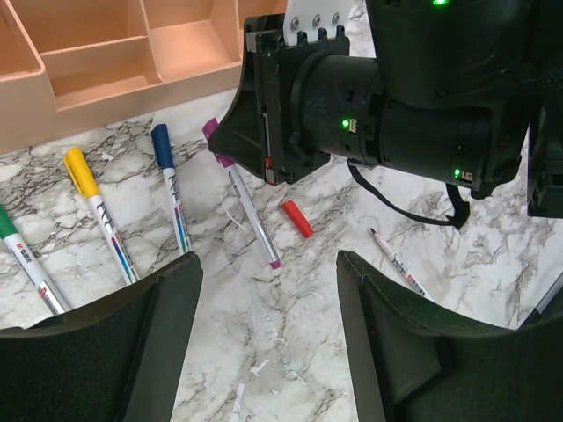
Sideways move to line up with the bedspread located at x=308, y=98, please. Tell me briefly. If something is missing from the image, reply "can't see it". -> can't see it
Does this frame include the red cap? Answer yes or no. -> Yes
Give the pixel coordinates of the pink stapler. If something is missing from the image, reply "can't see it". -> can't see it
